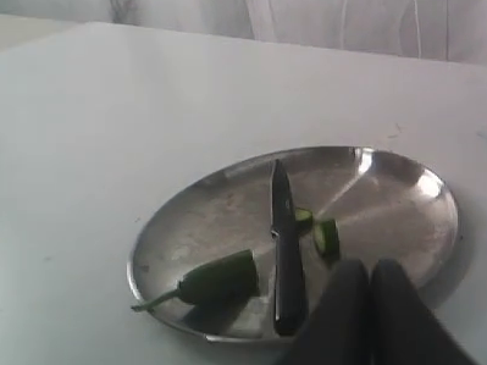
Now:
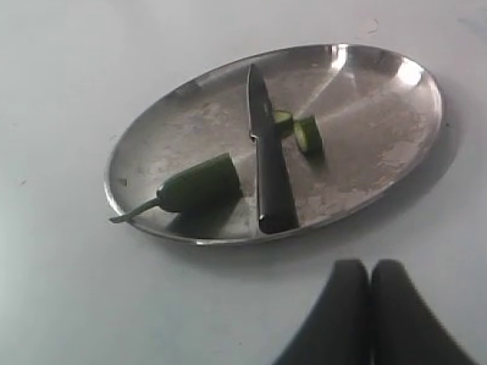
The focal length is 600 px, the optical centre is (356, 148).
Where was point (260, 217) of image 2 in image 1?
[276, 318]
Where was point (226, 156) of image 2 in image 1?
[248, 252]
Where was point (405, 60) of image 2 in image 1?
[426, 171]
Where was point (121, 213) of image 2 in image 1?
[142, 301]
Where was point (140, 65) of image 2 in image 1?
[170, 149]
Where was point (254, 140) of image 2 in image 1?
[274, 237]
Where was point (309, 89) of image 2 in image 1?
[330, 189]
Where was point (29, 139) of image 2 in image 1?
[57, 214]
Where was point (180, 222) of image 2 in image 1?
[195, 315]
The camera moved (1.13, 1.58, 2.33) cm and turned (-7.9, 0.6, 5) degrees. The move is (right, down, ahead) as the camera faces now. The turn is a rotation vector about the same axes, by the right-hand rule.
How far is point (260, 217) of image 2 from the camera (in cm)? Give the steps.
Same point in image 1: (276, 318)
Lens distortion: small
Without the rotation = (276, 318) rotated by (7.9, -0.6, -5) degrees = (283, 238)
Parallax in x = 283 - 260 = 23 px
Pixels from centre = 283 - 356 = -73 px
Depth = (focal length * move right - pixels from centre * move ahead) / parallax = (600 * 1.13 - (-73) * 2.33) / 23 = (678 - (-170.09)) / 23 = 848.09 / 23 = 36.9 cm
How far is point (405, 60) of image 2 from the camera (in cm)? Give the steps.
Same point in image 1: (426, 171)
Lens distortion: small
Without the rotation = (426, 171) rotated by (7.9, -0.6, -5) degrees = (418, 82)
Parallax in y = 82 - 60 = 22 px
Pixels from centre = 82 - 148 = -66 px
Depth = (focal length * move down - pixels from centre * move ahead) / parallax = (600 * 1.58 - (-66) * 2.33) / 22 = (948 - (-153.78)) / 22 = 1101.78 / 22 = 50.1 cm
